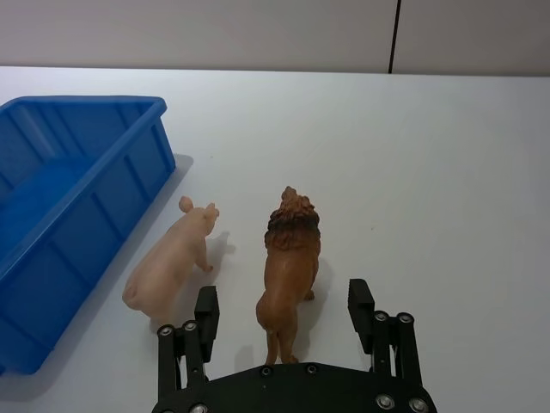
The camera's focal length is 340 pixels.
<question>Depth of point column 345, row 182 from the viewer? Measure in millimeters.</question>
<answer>That's 316 millimeters.</answer>
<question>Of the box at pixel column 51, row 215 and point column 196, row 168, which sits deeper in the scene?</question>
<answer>Point column 196, row 168 is the farther one.</answer>
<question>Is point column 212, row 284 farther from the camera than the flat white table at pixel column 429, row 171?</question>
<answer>no</answer>
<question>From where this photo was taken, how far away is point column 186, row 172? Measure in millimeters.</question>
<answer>Its depth is about 352 millimeters.</answer>
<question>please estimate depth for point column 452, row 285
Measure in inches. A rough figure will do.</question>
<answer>Its depth is about 9 inches.</answer>
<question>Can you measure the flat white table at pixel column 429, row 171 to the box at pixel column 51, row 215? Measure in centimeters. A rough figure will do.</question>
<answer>I get 30 centimeters.</answer>
